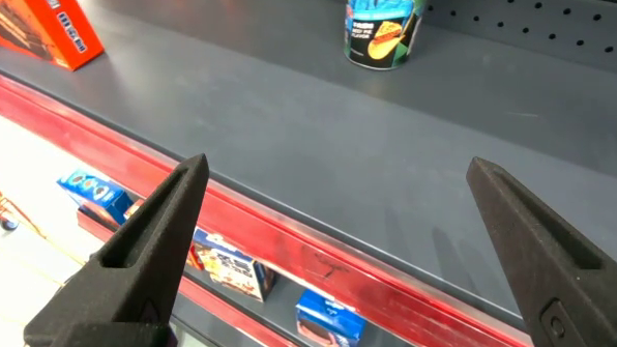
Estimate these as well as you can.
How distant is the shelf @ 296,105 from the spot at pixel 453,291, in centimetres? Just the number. 21
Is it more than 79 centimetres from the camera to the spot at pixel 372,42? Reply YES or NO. NO
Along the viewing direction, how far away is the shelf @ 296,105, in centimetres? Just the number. 32
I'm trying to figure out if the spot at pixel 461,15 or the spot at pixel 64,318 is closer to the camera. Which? spot at pixel 64,318
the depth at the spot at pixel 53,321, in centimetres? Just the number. 6
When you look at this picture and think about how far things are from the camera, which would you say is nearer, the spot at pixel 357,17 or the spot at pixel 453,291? spot at pixel 453,291
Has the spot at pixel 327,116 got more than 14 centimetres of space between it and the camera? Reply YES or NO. YES
